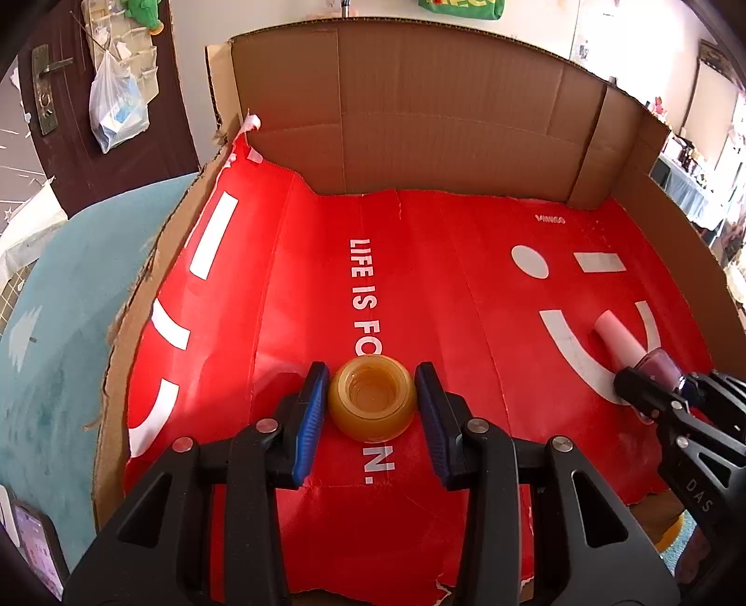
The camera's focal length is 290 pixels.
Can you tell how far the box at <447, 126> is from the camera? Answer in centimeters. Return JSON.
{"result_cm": 17.5}
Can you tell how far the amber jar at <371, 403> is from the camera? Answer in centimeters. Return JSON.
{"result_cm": 10.4}
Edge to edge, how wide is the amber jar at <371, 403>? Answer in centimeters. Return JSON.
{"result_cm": 3.4}
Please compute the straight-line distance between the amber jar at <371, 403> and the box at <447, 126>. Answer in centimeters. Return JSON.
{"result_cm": 18.6}
